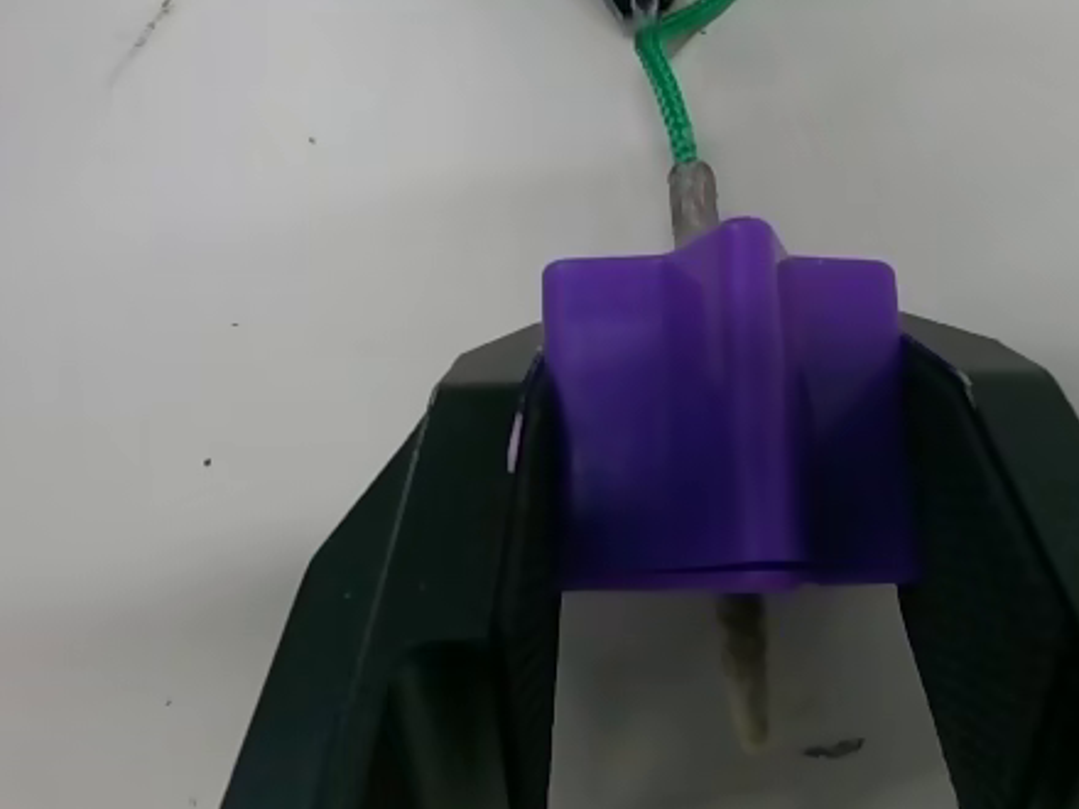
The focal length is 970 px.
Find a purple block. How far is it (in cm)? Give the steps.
Pixel: (724, 368)
Endpoints: (715, 228), (738, 590)
Apparent span = √((738 − 715)² + (590 − 228)²) = 363 px
Actual span ≈ 2.9 cm
Distance from the camera = focal length × actual span ÷ apparent span = 970 × 2.9 ÷ 363 = 7.7 cm
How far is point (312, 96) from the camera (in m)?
0.116
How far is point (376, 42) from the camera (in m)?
0.118
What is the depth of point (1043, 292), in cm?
10.5
